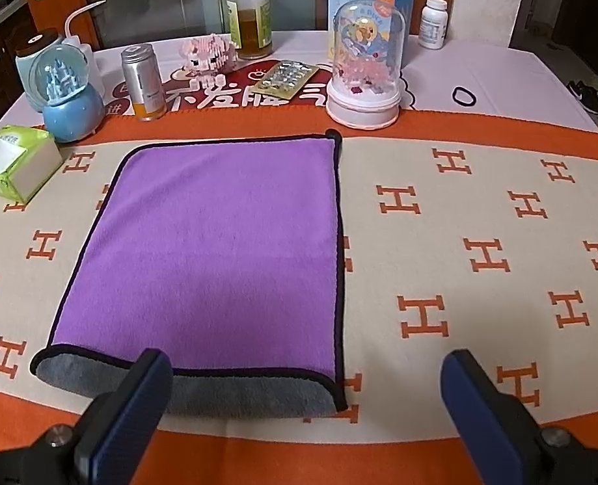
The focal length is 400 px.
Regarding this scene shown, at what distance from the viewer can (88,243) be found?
16.31 inches

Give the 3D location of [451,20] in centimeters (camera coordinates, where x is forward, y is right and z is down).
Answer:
(70.6, 32.2, -47.2)

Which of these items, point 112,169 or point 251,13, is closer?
point 112,169

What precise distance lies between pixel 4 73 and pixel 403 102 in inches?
67.69

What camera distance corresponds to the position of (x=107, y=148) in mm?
527

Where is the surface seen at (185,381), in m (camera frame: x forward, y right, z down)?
(0.320, -0.098, 0.120)

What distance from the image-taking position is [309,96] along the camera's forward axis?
23.01 inches

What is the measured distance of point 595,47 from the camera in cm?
211.3

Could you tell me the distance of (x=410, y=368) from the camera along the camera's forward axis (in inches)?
13.10

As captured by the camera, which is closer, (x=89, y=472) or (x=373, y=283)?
(x=89, y=472)

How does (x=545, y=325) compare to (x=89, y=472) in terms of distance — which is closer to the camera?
(x=89, y=472)

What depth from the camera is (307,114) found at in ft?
1.819

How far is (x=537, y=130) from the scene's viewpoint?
539 millimetres

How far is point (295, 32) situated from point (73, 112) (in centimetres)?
46.6

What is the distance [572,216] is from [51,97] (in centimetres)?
76.3

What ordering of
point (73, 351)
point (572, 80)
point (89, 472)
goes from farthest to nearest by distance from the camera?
point (572, 80) > point (73, 351) > point (89, 472)

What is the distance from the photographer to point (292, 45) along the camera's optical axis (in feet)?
2.289

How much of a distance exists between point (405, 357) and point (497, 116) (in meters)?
0.436

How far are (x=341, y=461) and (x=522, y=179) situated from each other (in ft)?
1.366

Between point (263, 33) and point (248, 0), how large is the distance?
0.222 feet

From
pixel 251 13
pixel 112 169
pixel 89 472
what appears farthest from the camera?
pixel 251 13

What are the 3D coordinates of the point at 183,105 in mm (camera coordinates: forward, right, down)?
(582, -182, -215)

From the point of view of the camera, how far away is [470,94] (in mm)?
592
